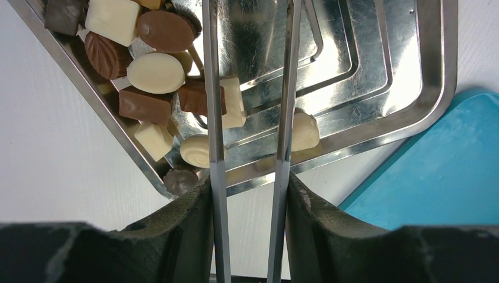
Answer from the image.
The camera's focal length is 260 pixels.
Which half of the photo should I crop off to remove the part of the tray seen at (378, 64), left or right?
right
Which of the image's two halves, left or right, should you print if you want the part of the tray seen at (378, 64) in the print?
right
